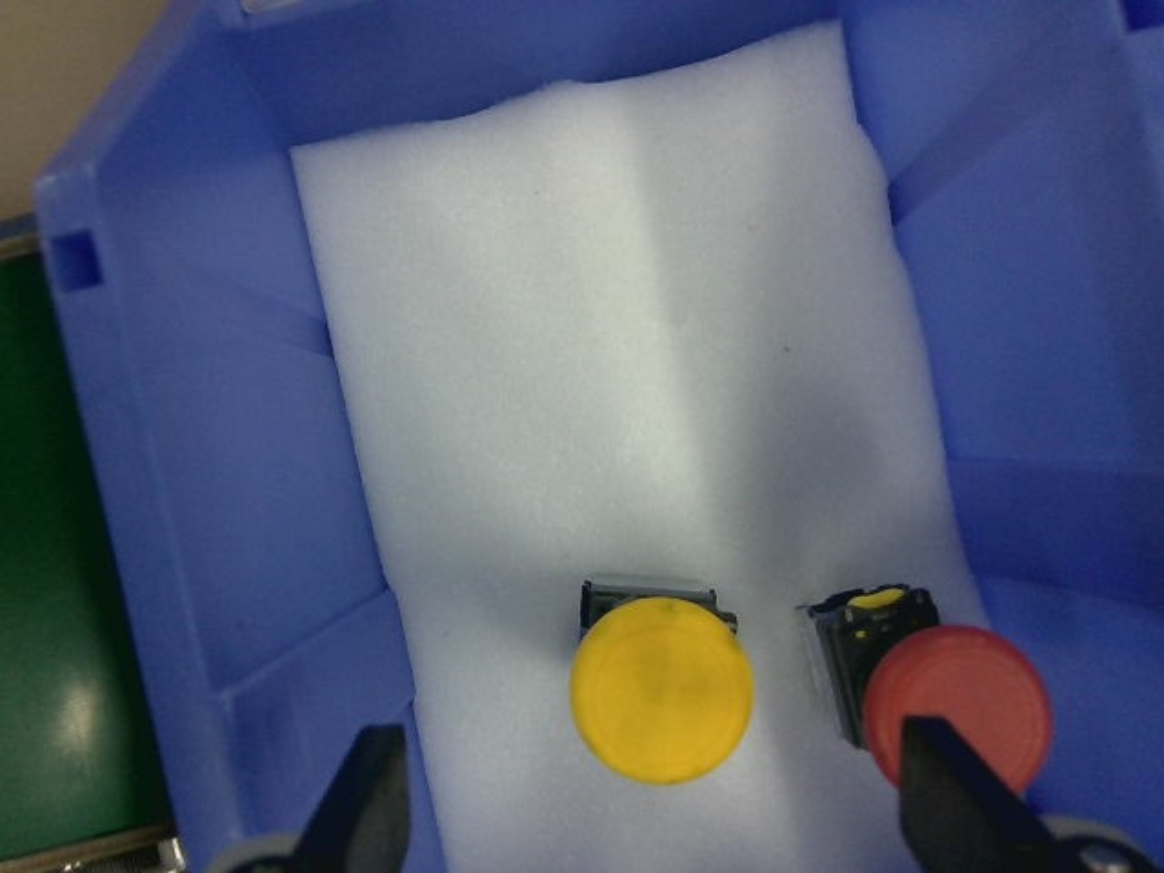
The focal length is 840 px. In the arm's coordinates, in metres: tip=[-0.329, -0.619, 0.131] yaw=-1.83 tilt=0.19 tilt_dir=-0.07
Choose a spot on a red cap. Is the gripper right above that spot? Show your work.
Red cap: at (964, 673)
Spot straight below the gripper: (647, 723)
Error right in the image: about 0.068 m
Error up in the image: about 0.009 m
Image right, in the arm's axes = (cos(yaw), sin(yaw)) = (cos(-1.83), sin(-1.83)) = (-0.256, -0.967)
Image up, in the arm's axes = (-sin(yaw), cos(yaw)) = (0.967, -0.256)
Move = error right * image right + error up * image up = 0.068 * (-0.256, -0.967) + 0.009 * (0.967, -0.256) = (-0.009, -0.068) m
Goal = tip + move = (-0.329, -0.619) + (-0.009, -0.068) = (-0.338, -0.687) m
Length of the move = sqrt((-0.009)^2 + (-0.068)^2) = 0.069 m
Lined up (within 0.02 m)? 0.069 >= 0.02, so no
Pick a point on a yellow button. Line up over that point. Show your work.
Yellow button: at (661, 682)
Spot straight below the gripper: (647, 723)
Error right in the image: about 0.003 m
Error up in the image: about 0.008 m
Image right, in the arm's axes = (cos(yaw), sin(yaw)) = (cos(-1.83), sin(-1.83)) = (-0.256, -0.967)
Image up, in the arm's axes = (-sin(yaw), cos(yaw)) = (0.967, -0.256)
Move = error right * image right + error up * image up = 0.003 * (-0.256, -0.967) + 0.008 * (0.967, -0.256) = (0.007, -0.005) m
Goal = tip + move = (-0.329, -0.619) + (0.007, -0.005) = (-0.322, -0.624) m
Length of the move = sqrt(0.007^2 + (-0.005)^2) = 0.009 m
Lined up to begin with (within 0.02 m)? 0.009 < 0.02, so yes
